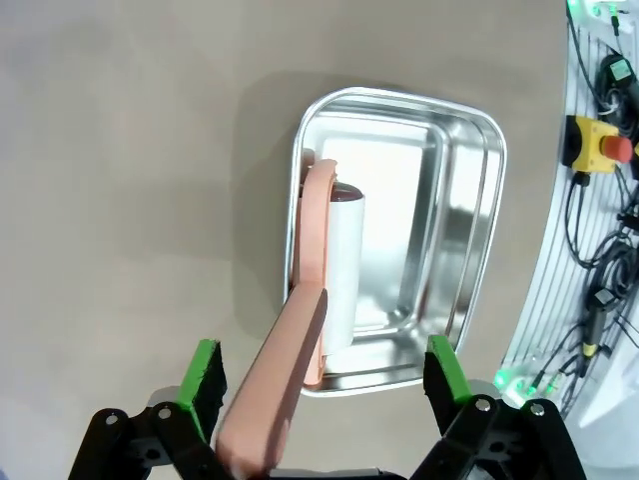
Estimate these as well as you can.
The surface at column 476, row 157 sits twenty-one centimetres from the camera.
In this image, the depth of the pink handle at column 286, row 385 is roughly twelve centimetres.
From the surface at column 205, row 390 to the pink handle at column 286, row 385 it is three centimetres.
Judging by eye, the surface at column 65, row 394 is twenty-four centimetres from the camera.
Relative to the camera, the surface at column 205, row 390 sits at a depth of eleven centimetres.
In this photo, of the surface at column 621, row 196 and the surface at column 328, row 157, the one closer to the camera is the surface at column 328, row 157.
Out of the surface at column 222, row 172 and the surface at column 596, row 125, closest to the camera is the surface at column 222, row 172.
As the crow flies, the surface at column 621, row 196 to the surface at column 476, row 157 is fifty-two centimetres.
